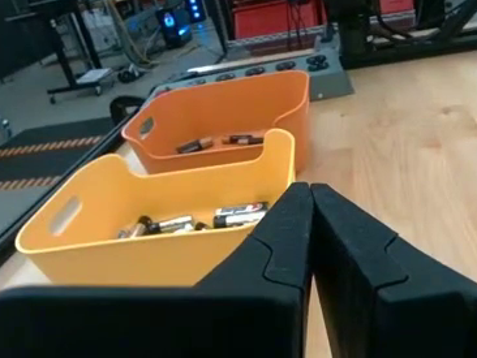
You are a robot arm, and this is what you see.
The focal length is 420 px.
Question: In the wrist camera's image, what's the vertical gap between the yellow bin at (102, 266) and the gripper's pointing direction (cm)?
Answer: 13 down

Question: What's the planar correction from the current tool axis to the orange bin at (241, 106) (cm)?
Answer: 6 left and 11 down

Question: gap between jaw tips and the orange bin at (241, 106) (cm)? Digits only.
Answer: 45

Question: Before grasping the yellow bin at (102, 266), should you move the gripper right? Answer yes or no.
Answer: No.

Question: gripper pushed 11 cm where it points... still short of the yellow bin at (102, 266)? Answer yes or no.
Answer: Yes.

